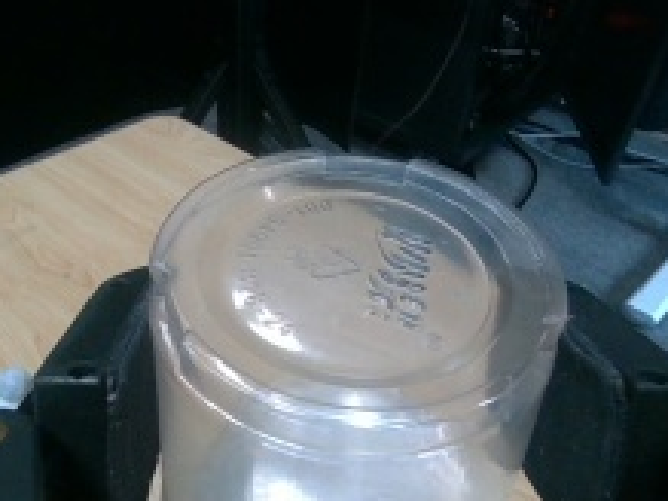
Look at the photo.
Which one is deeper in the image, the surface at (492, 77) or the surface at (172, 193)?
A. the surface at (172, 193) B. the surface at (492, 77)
B
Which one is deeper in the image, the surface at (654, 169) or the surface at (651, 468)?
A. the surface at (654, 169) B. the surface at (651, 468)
A
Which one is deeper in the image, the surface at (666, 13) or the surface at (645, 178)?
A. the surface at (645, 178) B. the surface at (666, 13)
A
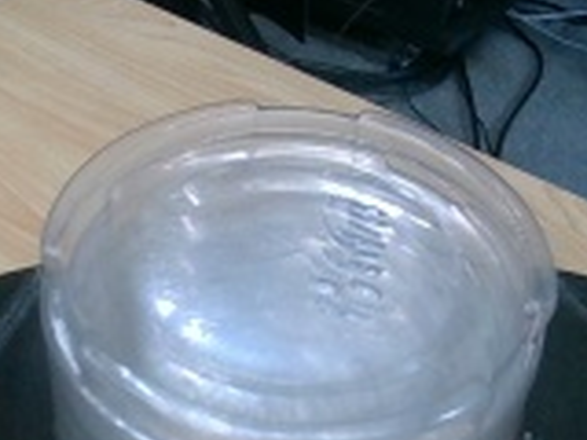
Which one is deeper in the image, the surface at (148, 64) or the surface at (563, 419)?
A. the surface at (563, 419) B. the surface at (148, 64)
B
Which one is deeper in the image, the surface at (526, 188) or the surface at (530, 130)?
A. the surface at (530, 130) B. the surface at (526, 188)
A
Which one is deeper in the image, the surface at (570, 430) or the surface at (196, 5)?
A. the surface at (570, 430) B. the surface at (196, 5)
B
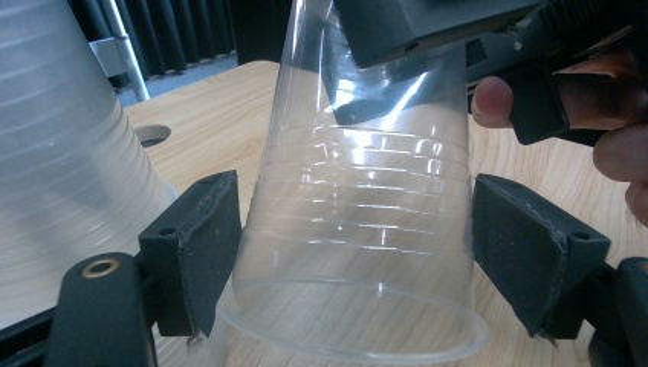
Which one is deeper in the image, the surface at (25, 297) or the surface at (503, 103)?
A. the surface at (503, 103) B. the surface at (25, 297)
A
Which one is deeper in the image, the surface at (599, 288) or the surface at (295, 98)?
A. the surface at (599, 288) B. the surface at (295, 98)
B
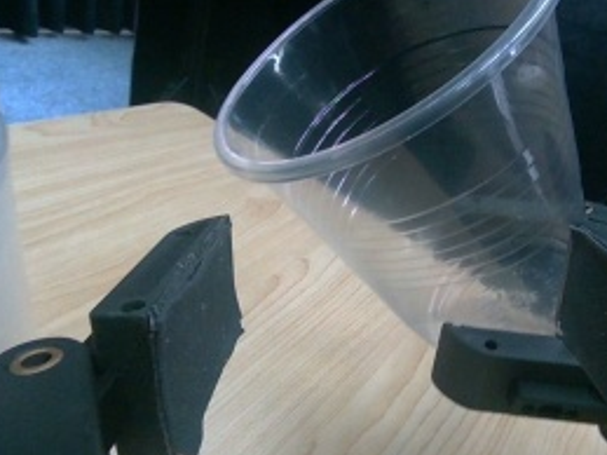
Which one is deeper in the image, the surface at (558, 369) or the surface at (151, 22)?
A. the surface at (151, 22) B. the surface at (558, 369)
A
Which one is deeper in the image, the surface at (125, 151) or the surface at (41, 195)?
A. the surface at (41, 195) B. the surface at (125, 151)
B
